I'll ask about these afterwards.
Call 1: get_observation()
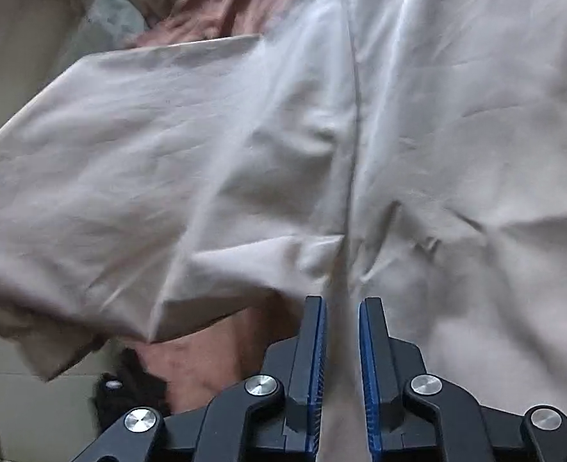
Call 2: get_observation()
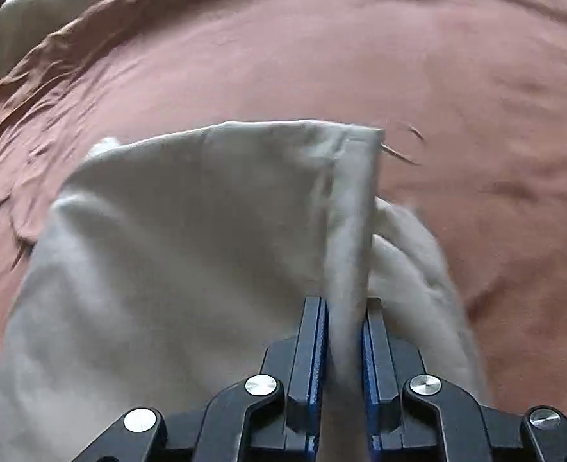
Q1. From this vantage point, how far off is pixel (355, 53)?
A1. 388 mm.

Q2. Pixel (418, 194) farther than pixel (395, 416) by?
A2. 191 mm.

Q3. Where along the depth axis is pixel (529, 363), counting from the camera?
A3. 175 mm.

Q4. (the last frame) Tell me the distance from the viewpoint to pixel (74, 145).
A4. 500 mm.

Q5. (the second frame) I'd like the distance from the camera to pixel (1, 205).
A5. 512 mm.

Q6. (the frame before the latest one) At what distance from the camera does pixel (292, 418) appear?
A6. 81 mm.

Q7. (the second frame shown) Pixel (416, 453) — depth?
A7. 62 mm.

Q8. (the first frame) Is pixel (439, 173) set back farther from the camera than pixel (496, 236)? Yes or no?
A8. Yes.

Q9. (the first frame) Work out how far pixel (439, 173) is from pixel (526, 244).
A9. 55 mm.

